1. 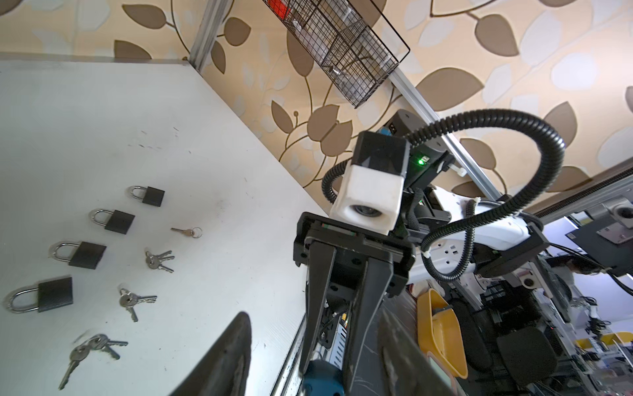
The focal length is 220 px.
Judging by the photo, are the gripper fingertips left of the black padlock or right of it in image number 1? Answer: right
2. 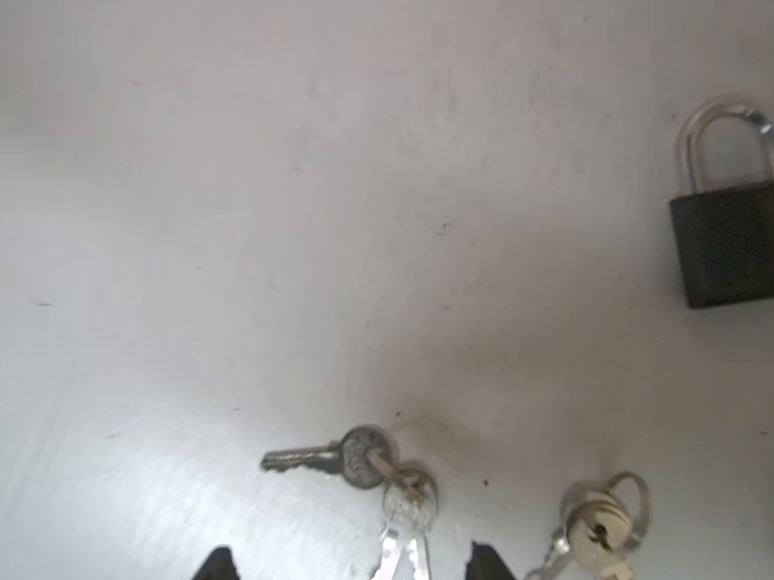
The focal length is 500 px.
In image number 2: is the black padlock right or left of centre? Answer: right
